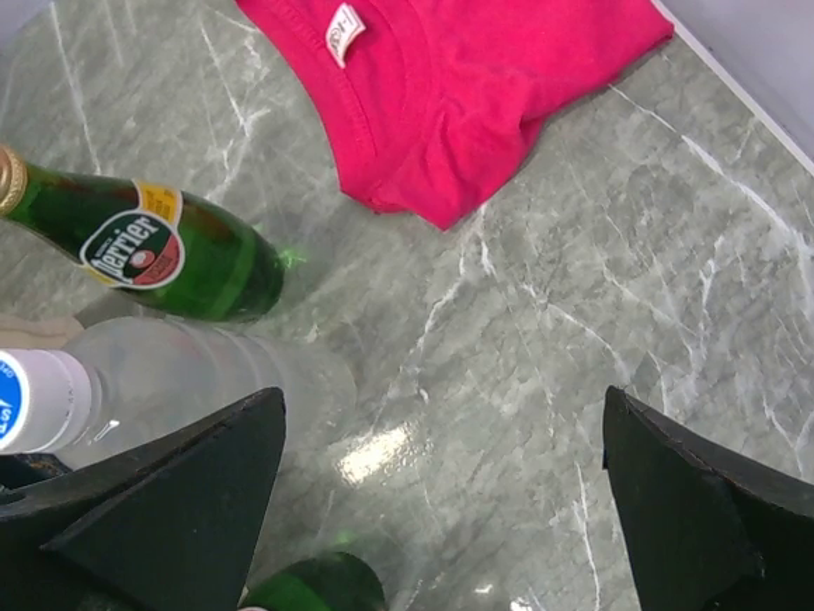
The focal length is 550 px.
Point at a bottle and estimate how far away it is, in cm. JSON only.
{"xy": [155, 242], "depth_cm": 25.4}
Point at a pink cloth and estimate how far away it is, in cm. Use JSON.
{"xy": [451, 84], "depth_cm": 34.5}
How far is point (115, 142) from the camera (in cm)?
40.3
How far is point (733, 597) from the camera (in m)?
0.076
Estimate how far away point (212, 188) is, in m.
0.385
